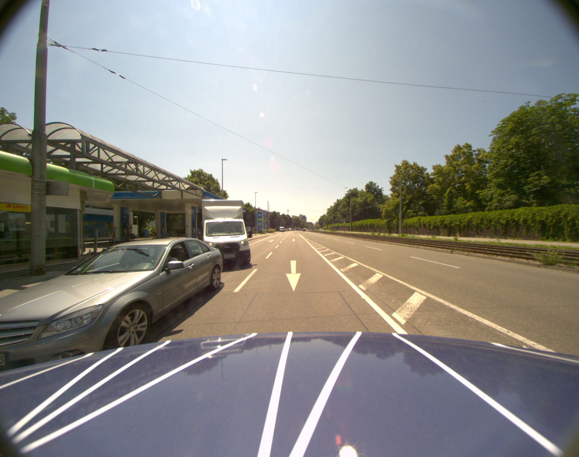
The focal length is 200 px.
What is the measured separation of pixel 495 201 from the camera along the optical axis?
21.8 meters

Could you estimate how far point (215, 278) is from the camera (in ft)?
17.8

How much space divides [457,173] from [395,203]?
10552 millimetres

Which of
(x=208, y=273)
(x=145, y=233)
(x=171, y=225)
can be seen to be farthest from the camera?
(x=171, y=225)

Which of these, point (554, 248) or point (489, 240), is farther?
point (489, 240)

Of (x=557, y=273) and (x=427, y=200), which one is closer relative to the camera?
(x=557, y=273)

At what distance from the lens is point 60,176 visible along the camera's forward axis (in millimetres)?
7575

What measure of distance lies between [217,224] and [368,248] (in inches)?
448

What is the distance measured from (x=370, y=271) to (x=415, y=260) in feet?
12.2

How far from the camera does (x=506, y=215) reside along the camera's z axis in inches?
789

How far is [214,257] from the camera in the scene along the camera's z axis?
568 centimetres

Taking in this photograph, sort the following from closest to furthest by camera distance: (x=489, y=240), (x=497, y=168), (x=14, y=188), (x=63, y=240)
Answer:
(x=14, y=188), (x=63, y=240), (x=489, y=240), (x=497, y=168)

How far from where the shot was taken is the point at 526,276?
669cm

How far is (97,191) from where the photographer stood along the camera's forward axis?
9.01m

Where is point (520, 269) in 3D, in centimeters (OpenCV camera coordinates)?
(895, 149, 790)

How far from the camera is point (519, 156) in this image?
67.6 ft

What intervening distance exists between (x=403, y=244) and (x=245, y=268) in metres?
16.1

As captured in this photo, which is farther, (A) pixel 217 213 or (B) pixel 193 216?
(B) pixel 193 216

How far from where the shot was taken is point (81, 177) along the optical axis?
27.7 feet

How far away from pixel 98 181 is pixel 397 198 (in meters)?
44.7

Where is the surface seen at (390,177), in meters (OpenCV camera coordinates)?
(22.15, -11.65, 44.94)

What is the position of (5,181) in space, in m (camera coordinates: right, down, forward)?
(-9.74, -1.68, 6.95)

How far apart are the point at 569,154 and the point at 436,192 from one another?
14.7 metres
